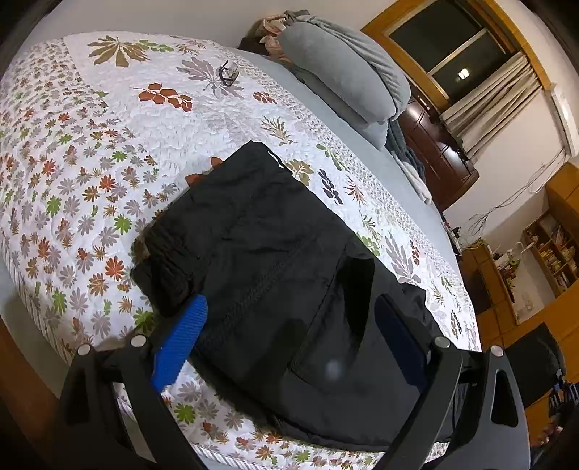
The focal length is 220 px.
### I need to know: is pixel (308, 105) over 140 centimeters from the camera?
no

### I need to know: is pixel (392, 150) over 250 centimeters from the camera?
no

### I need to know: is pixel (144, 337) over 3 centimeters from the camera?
yes

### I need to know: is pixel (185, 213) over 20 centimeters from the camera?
no

